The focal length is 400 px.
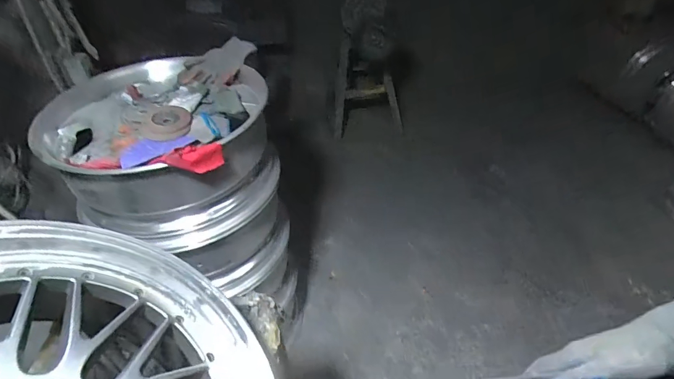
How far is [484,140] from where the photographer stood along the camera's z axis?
1.827 m

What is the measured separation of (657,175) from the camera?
1.878 m

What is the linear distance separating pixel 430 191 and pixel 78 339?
5.798 ft

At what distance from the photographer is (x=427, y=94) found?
1539mm

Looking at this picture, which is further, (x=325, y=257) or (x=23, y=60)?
(x=325, y=257)

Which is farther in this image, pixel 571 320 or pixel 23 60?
pixel 571 320

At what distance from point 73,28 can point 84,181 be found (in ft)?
1.779

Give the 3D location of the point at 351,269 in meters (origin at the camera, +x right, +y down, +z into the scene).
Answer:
(0.054, 0.302, 1.512)

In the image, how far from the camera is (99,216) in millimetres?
823

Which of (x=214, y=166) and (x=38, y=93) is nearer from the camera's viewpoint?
(x=214, y=166)

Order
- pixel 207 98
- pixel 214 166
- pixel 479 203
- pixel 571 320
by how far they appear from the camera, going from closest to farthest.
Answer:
pixel 214 166 < pixel 207 98 < pixel 571 320 < pixel 479 203

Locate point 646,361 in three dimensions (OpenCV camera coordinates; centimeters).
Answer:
(30.8, 17.1, 39.8)

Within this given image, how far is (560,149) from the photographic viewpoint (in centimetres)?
187.6

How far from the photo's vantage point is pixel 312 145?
1.939 metres

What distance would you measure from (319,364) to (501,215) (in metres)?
1.274

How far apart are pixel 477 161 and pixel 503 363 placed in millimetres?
949

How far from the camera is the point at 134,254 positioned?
1.759 ft

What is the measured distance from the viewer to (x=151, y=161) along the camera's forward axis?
2.350 feet

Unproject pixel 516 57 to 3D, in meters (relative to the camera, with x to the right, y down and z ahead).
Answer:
(0.673, -0.494, 1.498)

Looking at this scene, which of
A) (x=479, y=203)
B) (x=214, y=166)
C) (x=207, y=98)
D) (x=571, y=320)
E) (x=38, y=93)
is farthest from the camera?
(x=479, y=203)

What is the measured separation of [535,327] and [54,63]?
1608mm

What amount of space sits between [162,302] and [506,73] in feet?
4.815

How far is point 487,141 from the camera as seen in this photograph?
183.3 cm
